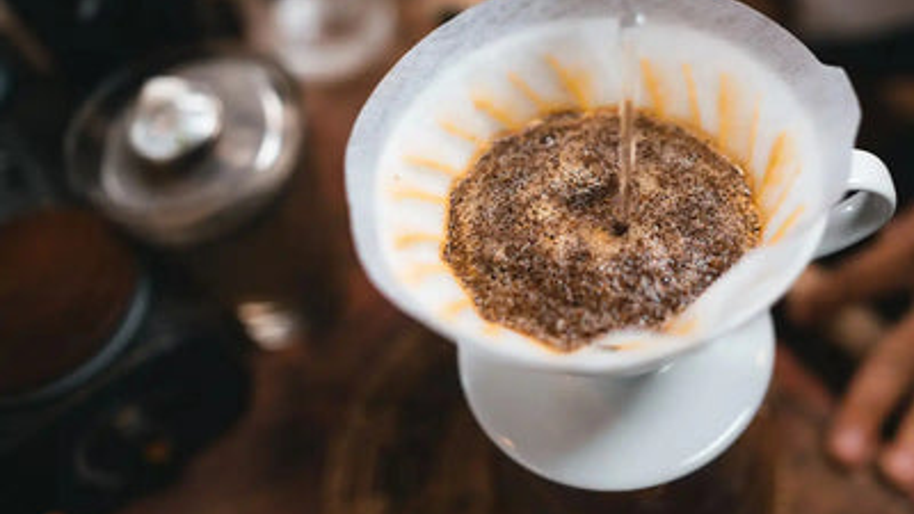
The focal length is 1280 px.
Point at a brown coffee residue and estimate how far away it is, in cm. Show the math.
Location: (576, 234)
Edge pixels: (444, 247), (755, 206)
Apparent size = √((755 - 444)² + (247 - 206)²) = 314 px
Real size ≈ 7.2 cm
Distance from the camera = focal length · real size / apparent size = 1280 · 7.2 / 314 = 29.4 cm
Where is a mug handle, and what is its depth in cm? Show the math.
Location: (860, 204)
Edge pixels: (821, 257), (883, 163)
Apparent size = √((883 - 821)² + (257 - 163)²) = 113 px
Real size ≈ 2.5 cm
Distance from the camera = focal length · real size / apparent size = 1280 · 2.5 / 113 = 28.3 cm
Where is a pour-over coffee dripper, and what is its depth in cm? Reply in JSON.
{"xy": [684, 83], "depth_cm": 30.2}
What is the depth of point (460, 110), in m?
0.298
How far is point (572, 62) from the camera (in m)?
0.307
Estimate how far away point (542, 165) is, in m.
0.305
